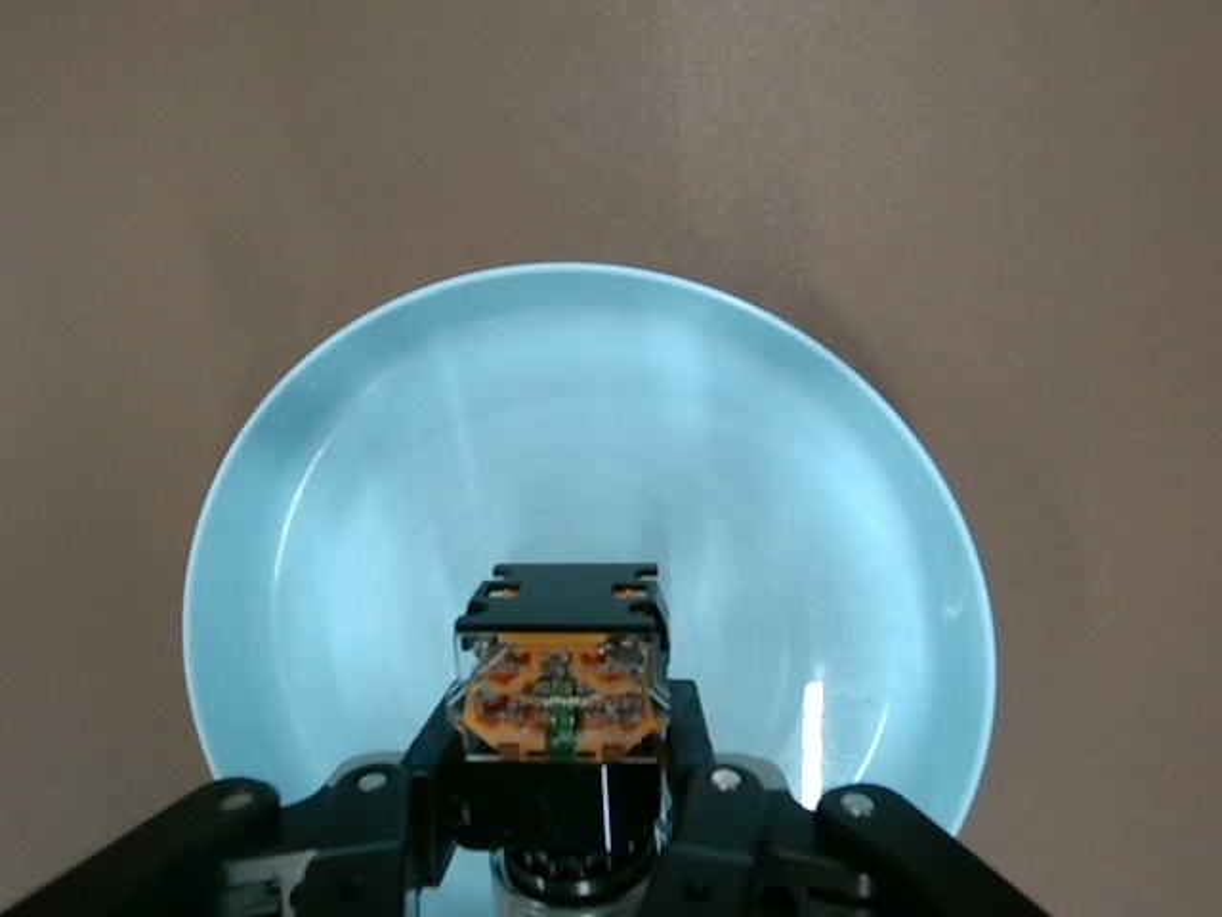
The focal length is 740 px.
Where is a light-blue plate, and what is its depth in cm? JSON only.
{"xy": [531, 411], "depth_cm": 17.6}
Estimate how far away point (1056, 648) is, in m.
0.177
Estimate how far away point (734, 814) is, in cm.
10.9
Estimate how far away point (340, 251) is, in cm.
17.7
